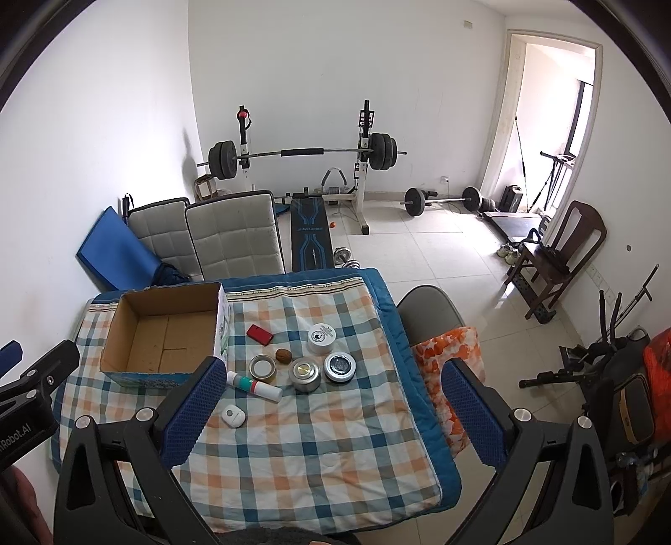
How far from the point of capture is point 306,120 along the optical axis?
1896 millimetres

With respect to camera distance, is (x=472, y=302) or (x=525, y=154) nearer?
(x=472, y=302)

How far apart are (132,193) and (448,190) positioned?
2.90 metres

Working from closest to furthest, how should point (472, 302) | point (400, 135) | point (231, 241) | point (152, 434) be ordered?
1. point (152, 434)
2. point (231, 241)
3. point (472, 302)
4. point (400, 135)

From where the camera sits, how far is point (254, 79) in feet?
5.05

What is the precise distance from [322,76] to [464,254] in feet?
6.36

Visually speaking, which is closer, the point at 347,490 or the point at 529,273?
the point at 347,490

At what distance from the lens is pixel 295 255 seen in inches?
68.99

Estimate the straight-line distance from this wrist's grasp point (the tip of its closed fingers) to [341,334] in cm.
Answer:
51.4

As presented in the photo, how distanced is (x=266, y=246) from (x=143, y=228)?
65.4 centimetres

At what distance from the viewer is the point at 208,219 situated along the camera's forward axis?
957 millimetres

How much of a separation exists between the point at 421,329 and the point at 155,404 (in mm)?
700

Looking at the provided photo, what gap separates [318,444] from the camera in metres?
0.45

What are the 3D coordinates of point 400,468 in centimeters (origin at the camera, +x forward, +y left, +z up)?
(41.1, -13.5, -36.9)

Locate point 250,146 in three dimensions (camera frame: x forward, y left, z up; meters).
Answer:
(1.996, 0.739, 1.244)

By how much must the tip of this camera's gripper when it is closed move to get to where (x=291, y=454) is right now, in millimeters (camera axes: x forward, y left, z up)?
(302, 84, -300)

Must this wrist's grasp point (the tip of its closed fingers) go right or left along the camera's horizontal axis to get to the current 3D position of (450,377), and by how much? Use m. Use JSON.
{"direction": "right", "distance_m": 0.052}

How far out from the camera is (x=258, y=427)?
468mm

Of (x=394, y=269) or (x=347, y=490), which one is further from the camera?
(x=394, y=269)

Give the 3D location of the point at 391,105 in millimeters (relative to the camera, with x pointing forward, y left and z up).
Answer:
(1843, -521, 1597)

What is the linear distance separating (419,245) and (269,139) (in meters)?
1.60

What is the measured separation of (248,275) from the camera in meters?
1.17

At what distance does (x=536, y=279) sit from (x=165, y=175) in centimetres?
306.4

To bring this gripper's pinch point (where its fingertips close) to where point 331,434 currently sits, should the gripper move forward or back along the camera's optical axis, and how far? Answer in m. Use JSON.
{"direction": "forward", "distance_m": 0.336}

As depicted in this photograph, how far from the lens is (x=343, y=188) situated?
234.2 cm

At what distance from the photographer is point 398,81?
167.1 centimetres

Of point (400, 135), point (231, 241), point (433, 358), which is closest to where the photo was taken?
point (433, 358)
